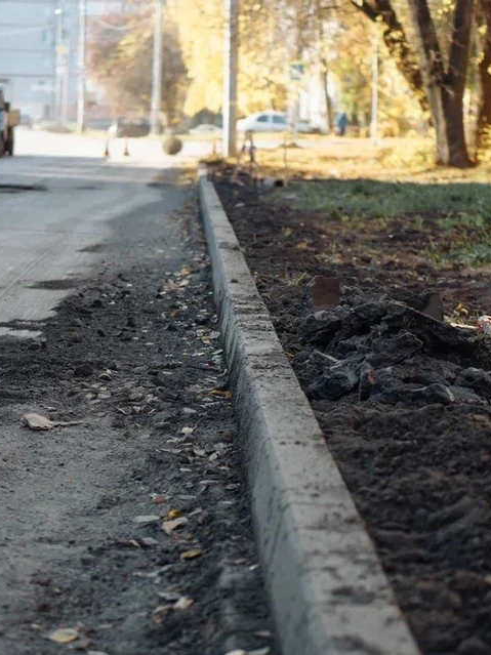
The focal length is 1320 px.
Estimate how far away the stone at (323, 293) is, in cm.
721.1
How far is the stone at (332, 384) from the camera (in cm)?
499.2
